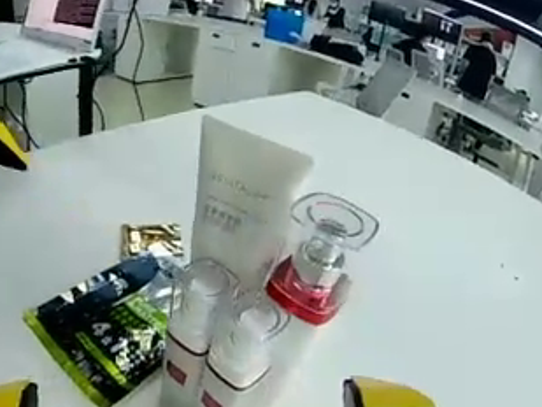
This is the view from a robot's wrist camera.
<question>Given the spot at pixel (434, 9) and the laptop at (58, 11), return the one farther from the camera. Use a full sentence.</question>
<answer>Of the spot at pixel (434, 9) and the laptop at (58, 11), the one sitting further away is the spot at pixel (434, 9).</answer>
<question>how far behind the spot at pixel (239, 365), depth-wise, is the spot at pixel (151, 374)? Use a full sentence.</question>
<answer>How much farther the spot at pixel (151, 374) is than the spot at pixel (239, 365) from the camera: 74 mm.</answer>
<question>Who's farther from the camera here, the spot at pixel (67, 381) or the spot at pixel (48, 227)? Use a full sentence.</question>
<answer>In this photo, of the spot at pixel (67, 381) and the spot at pixel (48, 227), the more distant one is the spot at pixel (48, 227).</answer>
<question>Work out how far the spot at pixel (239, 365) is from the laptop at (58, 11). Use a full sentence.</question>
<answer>The distance separating the spot at pixel (239, 365) and the laptop at (58, 11) is roughly 750 mm.</answer>
